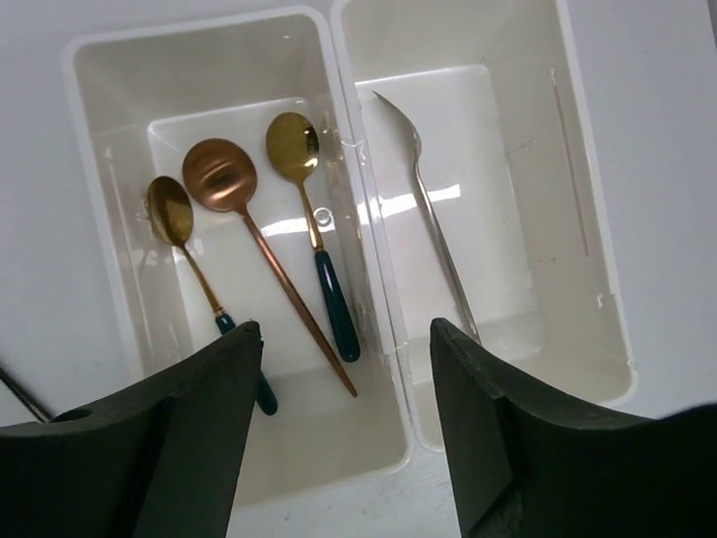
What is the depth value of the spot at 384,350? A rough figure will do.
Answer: Approx. 25cm
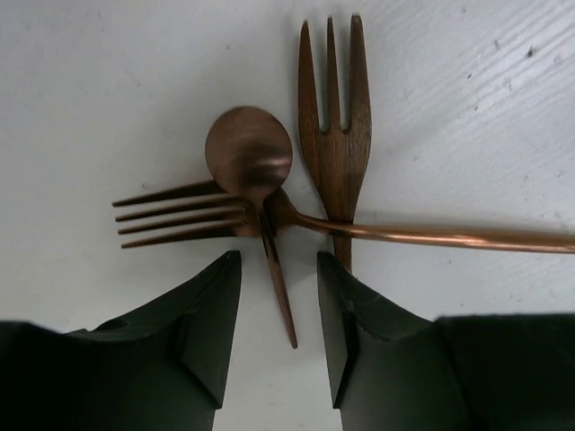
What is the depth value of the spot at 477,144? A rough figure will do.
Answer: Approx. 12cm
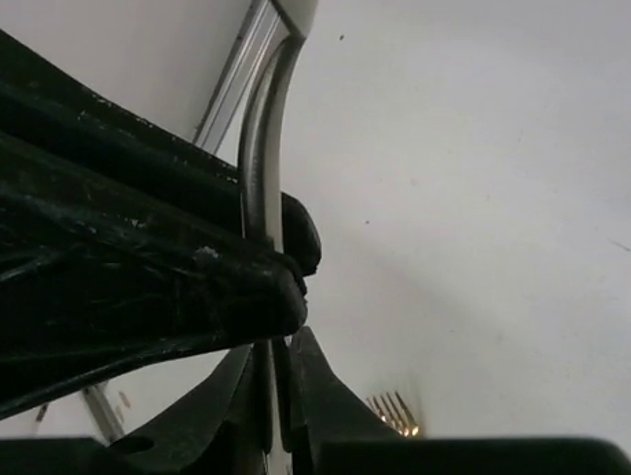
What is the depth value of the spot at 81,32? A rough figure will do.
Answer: Approx. 58cm
